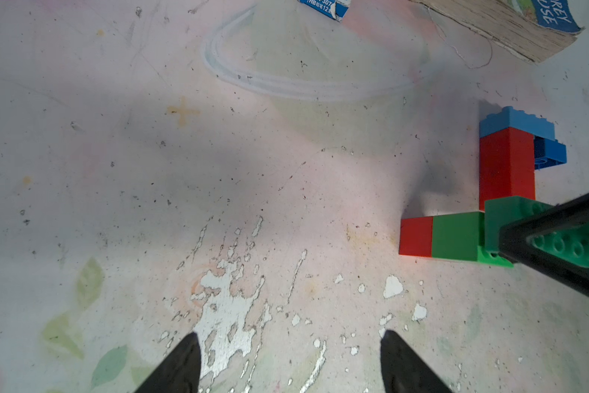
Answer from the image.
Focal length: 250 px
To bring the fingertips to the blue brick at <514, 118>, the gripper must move 0.23 m right, 0.03 m up and 0.20 m forward.
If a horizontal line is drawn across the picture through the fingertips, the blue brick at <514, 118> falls above it.
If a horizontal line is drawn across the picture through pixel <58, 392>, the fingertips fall above it.
